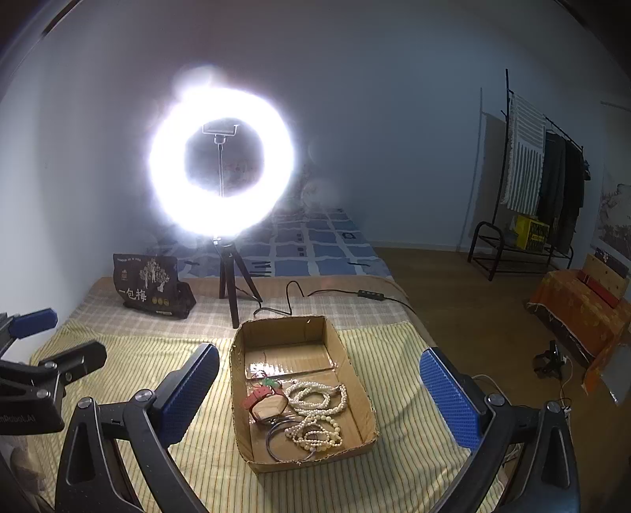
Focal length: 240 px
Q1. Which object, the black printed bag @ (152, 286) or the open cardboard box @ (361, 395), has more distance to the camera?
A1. the black printed bag

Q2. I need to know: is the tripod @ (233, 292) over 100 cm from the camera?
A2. no

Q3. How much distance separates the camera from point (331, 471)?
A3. 24.5 cm

